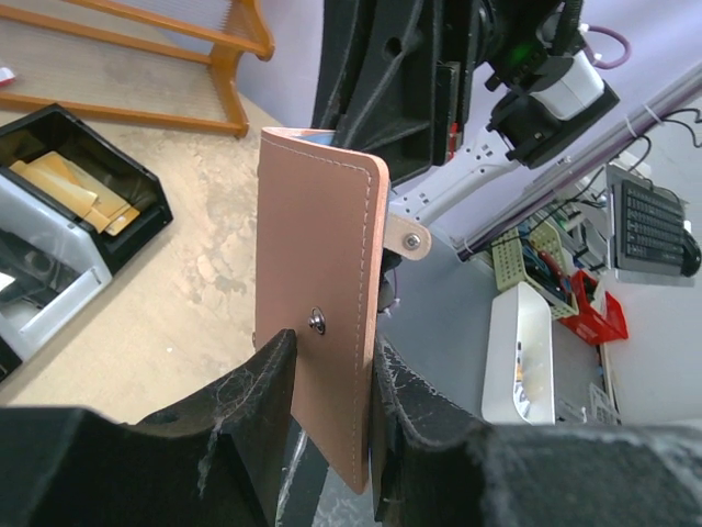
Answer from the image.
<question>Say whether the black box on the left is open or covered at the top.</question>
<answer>It is open at the top, with yellowish items visible inside.</answer>
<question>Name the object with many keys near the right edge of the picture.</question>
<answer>A computer keyboard</answer>
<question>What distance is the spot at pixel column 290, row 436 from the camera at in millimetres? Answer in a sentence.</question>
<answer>The camera sees the spot at pixel column 290, row 436 at a depth of 541 millimeters.</answer>
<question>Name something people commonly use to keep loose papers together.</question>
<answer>A paper clip</answer>
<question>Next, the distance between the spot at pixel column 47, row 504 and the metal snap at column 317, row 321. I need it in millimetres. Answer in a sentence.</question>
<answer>The vector from the spot at pixel column 47, row 504 to the metal snap at column 317, row 321 has a length of 114 millimeters.</answer>
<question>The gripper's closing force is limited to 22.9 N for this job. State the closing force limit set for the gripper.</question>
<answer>The gripper's closing force is limited to 22.9 N.</answer>
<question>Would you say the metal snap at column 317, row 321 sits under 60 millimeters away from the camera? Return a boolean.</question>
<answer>False</answer>
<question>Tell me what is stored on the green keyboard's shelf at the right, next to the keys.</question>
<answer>The keyboard at the right is black, not green, and a dark computer mouse appears to be beside it.</answer>
